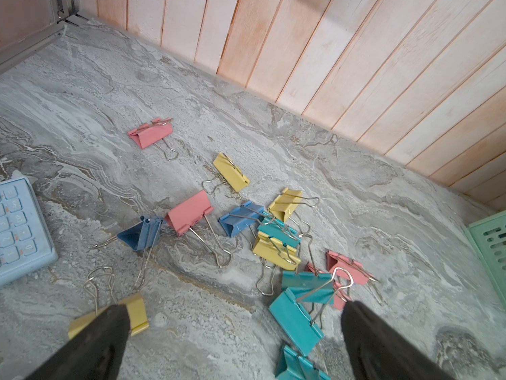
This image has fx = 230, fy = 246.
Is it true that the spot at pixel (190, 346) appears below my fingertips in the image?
Yes.
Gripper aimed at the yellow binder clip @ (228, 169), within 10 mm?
no
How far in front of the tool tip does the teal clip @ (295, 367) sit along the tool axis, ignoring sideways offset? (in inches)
1.8 in or so.
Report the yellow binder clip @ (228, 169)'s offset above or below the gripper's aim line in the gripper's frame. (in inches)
Move the gripper 1.2 in down.
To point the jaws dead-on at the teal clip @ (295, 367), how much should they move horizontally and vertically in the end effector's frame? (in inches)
Go 2.1 in right and 5.3 in down.
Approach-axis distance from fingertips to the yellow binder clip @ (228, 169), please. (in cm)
About 20.6 cm along the axis.
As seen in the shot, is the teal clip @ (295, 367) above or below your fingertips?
In the shot, the teal clip @ (295, 367) is below the fingertips.
